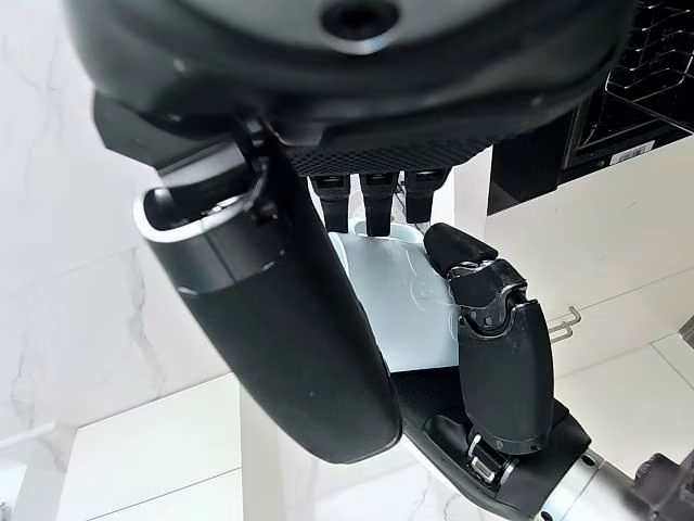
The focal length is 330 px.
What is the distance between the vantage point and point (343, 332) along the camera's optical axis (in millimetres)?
74

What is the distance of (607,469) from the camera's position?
155 mm

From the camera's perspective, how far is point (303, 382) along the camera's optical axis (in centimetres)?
7.4

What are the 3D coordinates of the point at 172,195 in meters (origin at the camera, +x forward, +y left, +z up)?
(0.057, 0.030, 0.013)

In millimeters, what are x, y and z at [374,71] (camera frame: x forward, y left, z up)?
(45, -4, 27)

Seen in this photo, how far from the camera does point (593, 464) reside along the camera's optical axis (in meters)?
0.15

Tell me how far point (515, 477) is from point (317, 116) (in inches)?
6.67

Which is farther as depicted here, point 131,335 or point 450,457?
point 131,335

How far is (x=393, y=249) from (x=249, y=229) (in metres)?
0.10

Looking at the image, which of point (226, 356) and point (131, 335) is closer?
point (226, 356)

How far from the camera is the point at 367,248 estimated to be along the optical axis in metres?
0.15

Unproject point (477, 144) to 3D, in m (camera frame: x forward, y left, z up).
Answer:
(0.066, -0.027, 0.025)

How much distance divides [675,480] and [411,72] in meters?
0.21

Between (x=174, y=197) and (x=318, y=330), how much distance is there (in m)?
0.04

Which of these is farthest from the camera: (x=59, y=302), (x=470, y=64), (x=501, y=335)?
(x=59, y=302)

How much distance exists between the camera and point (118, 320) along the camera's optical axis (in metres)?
0.93

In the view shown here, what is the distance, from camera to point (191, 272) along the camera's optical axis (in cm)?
5.8

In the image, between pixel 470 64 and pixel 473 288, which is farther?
pixel 473 288

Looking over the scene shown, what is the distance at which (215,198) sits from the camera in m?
0.06

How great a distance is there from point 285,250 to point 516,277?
86 mm

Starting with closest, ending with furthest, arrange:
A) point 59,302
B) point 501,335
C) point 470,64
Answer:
1. point 470,64
2. point 501,335
3. point 59,302

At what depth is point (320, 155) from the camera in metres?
0.08

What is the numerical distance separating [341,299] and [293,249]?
0.059 ft
